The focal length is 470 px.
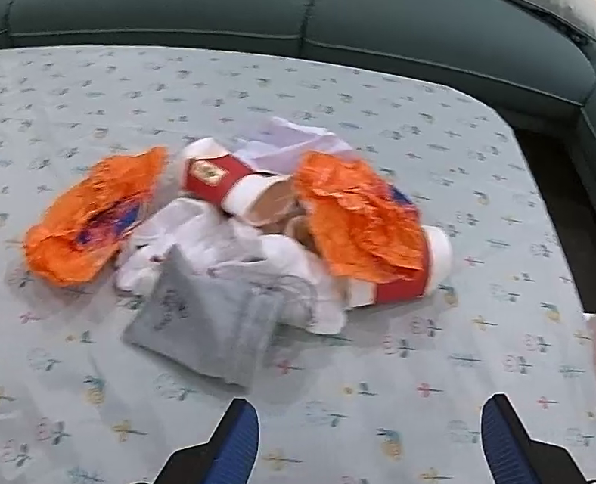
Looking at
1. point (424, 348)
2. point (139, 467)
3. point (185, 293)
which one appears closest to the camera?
point (139, 467)

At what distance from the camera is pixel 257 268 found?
0.289 metres

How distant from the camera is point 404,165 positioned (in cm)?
45.8

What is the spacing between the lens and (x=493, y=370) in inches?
12.50

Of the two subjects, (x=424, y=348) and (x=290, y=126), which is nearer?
(x=424, y=348)

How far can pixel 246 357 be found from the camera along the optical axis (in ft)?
0.900

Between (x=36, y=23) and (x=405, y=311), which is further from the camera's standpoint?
(x=36, y=23)

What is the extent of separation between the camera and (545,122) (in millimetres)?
1046

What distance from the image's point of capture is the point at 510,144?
52.2 centimetres

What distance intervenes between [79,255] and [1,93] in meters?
0.333

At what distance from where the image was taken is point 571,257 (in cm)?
103.5

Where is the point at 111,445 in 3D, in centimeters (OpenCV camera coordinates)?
(-12.0, 12.1, 25.3)

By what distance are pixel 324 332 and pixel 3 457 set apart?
0.786 ft

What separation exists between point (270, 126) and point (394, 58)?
2.068ft

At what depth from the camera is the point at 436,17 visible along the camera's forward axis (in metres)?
0.915

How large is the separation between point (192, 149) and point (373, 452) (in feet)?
0.857

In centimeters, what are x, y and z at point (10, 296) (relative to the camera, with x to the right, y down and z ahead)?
(-22.4, 3.6, 31.0)

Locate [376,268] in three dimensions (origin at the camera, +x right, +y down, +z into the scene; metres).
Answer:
(0.053, 0.018, 0.314)

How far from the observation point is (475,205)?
1.427ft

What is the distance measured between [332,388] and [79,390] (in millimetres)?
170

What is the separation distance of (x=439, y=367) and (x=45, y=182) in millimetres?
378

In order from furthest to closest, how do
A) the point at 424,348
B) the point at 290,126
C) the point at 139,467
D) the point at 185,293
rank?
the point at 290,126
the point at 424,348
the point at 185,293
the point at 139,467
